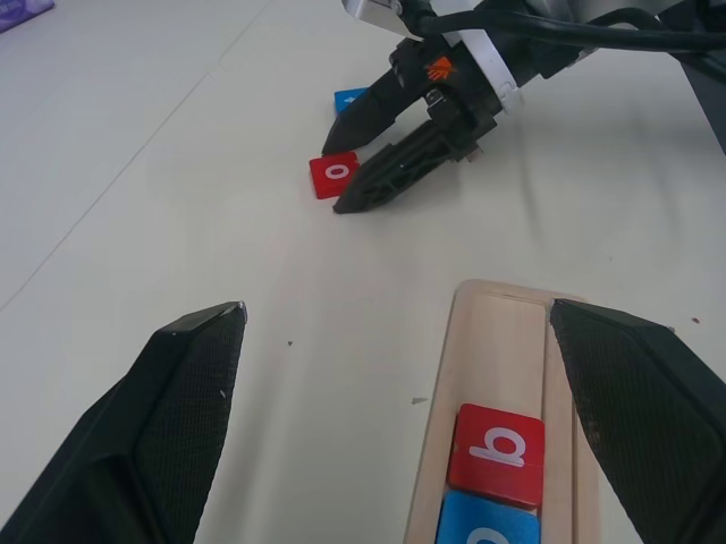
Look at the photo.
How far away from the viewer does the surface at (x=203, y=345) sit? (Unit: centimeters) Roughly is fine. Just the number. 8
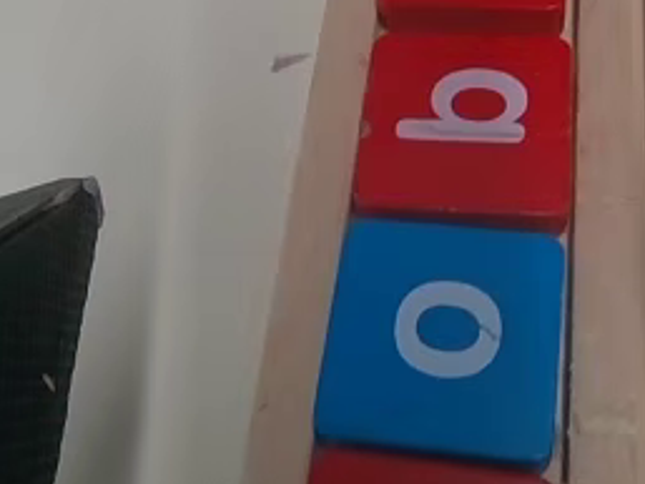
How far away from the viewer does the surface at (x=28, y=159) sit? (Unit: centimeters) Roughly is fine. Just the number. 16
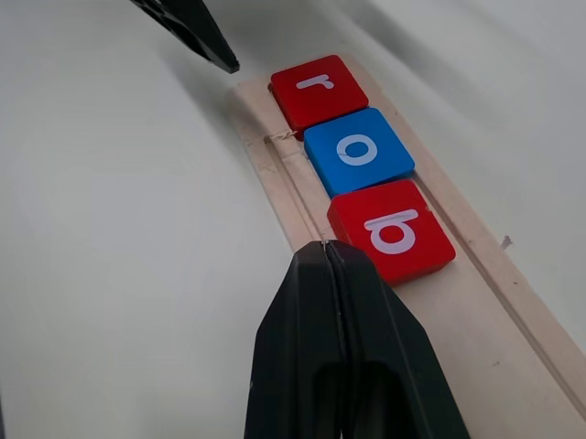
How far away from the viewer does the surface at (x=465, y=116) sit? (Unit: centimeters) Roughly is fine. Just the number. 14
